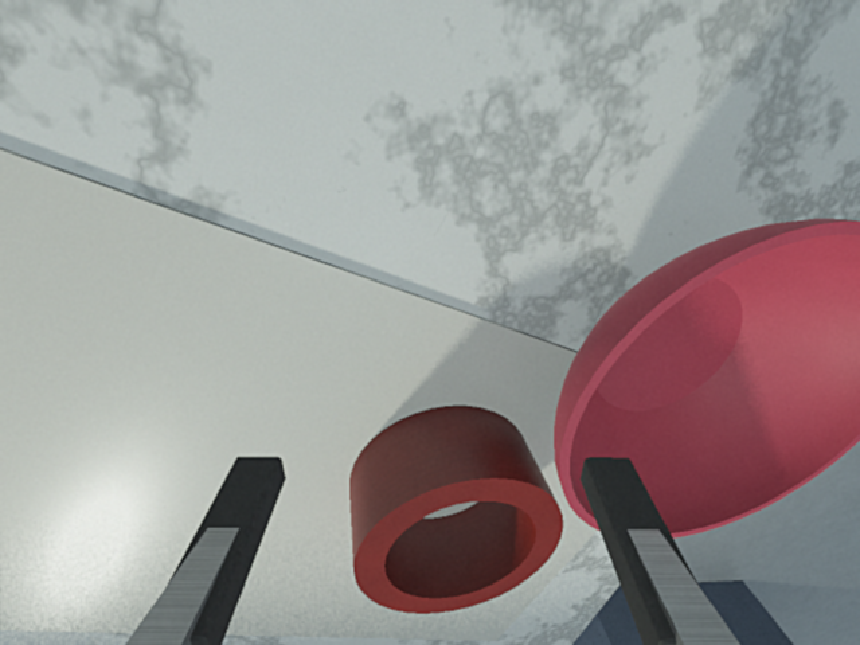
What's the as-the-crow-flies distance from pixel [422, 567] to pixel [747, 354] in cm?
21.0 centimetres
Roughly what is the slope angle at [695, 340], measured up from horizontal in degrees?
0°
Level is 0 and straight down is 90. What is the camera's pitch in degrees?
57°
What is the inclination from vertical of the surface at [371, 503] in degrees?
0°
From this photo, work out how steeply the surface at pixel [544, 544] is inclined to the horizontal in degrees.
0°
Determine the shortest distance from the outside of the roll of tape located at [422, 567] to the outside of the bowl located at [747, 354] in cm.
0.7 centimetres
